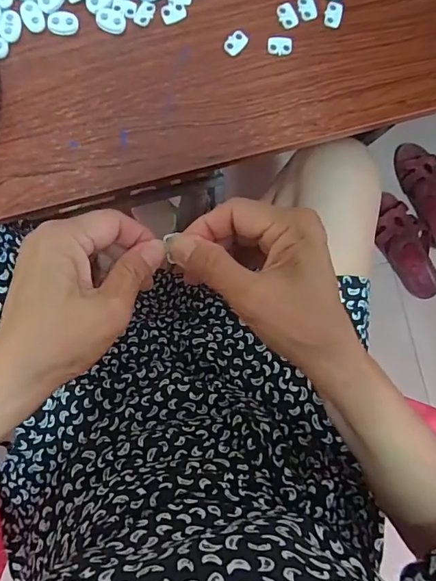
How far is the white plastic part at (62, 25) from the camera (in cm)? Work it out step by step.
Endpoints: (46, 23), (79, 24)
True size ~ 2.4 cm
Size in the image = sqrt((79 - 46)**2 + (24 - 23)**2) = 33 px
Focal length ~ 440 px
Distance = focal length * true size / size in the image = 440 * 2.4 / 33 = 32.0 cm
